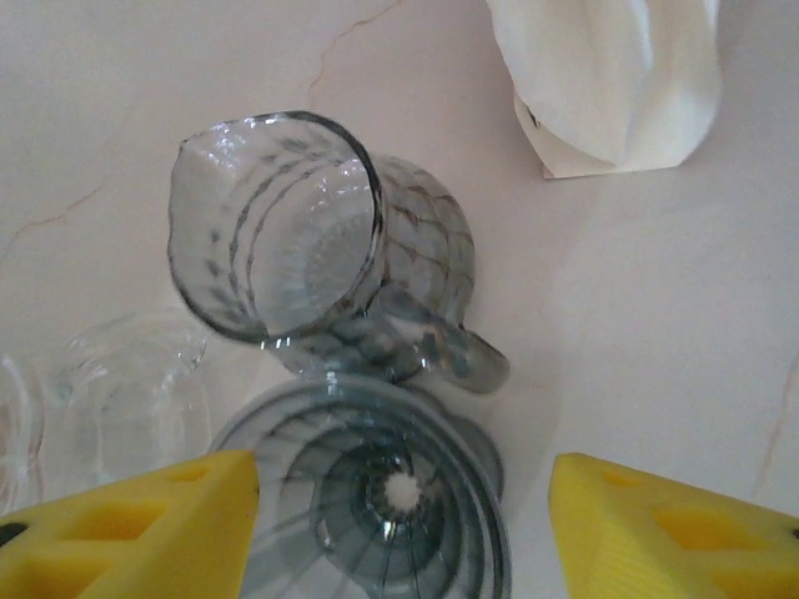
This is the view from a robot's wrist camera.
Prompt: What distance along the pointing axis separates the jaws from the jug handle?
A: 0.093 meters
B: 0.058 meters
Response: B

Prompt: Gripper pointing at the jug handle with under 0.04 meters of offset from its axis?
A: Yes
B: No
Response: A

